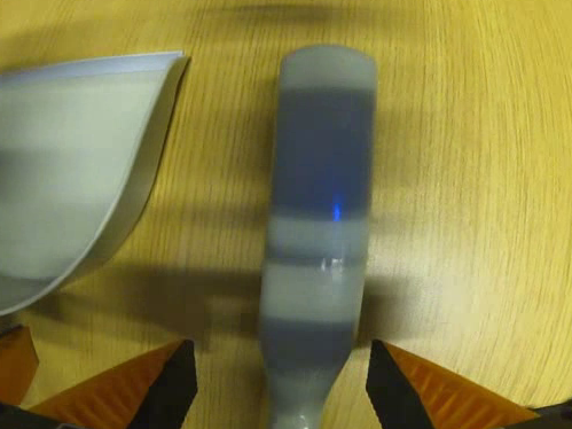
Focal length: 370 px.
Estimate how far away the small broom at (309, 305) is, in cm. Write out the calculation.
True size ≈ 4.0 cm
Opposite edges: (259, 301), (360, 310)
Size in the image = √((360 - 259)² + (310 - 301)²) = 101 px
Distance from the camera = focal length × true size / size in the image = 370 × 4.0 / 101 = 14.7 cm
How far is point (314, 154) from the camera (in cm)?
13.6
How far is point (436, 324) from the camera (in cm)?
16.4
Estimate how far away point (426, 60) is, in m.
0.17
